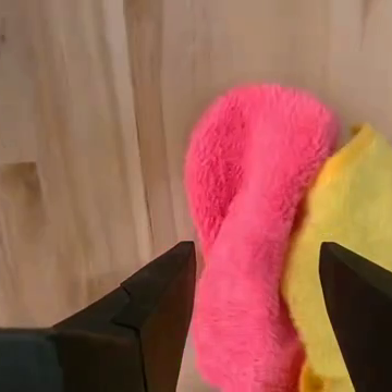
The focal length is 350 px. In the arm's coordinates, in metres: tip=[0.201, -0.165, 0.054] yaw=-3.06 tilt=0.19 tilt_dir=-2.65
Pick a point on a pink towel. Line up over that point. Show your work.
Pink towel: pixel (249, 219)
Where the gripper would land: (241, 226)
Offset right in the picture ≈ 0.003 m
Offset up in the picture ≈ 0.003 m
Picture right, in the arm's axes = (cos(yaw), sin(yaw)) = (cos(-3.06), sin(-3.06)) = (-0.997, -0.082)
Picture up, in the arm's axes = (-sin(yaw), cos(yaw)) = (0.082, -0.997)
Move = offset right · picture right + offset up · picture up = 0.003 · (-0.997, -0.082) + 0.003 · (0.082, -0.997) = (-0.003, -0.003) m
Target = tip + move = (0.201, -0.165) + (-0.003, -0.003) = (0.198, -0.168) m
Distance to move = √((-0.003)² + (-0.003)²) = 0.004 m
Lined up before moving (within 0.02 m)? 0.004 < 0.02, so yes
